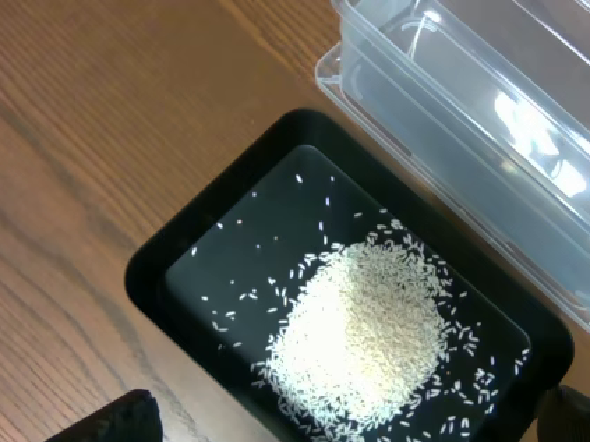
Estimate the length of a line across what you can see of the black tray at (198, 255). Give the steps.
True span ≈ 20.2 cm
Edge pixels: (264, 423), (446, 220)
Span in pixels = sqrt((446 - 264)^2 + (423 - 220)^2) = 273 px
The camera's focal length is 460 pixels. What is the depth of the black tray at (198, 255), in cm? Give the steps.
Depth = focal length * true span / span in pixels = 460 * 20.2 / 273 = 34.0 cm
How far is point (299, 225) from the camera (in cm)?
35.0
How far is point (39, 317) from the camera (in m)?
0.32
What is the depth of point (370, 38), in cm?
28.5
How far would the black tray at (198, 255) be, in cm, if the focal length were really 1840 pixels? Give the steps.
Depth = focal length * true span / span in pixels = 1840 * 20.2 / 273 = 136.1 cm
